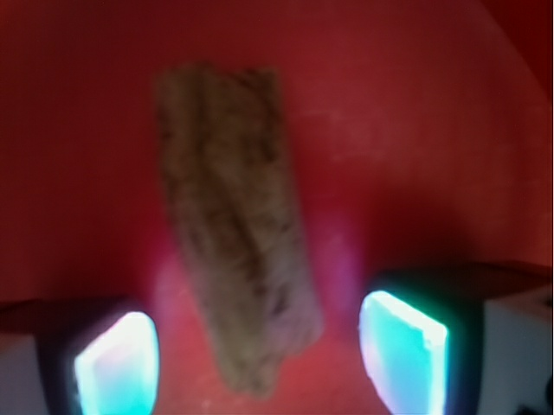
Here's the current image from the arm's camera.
how far away is the red tray at (x=415, y=129) from the camera in this shot
Answer: The distance between the lens and the red tray at (x=415, y=129) is 5.5 centimeters.
In this picture, how far from the camera is the point at (x=19, y=249)?
Answer: The range from the camera to the point at (x=19, y=249) is 5.9 centimeters.
what is distance of the point at (x=312, y=258) to the camera
Answer: As far as I can tell, the point at (x=312, y=258) is 6.1 centimeters from the camera.
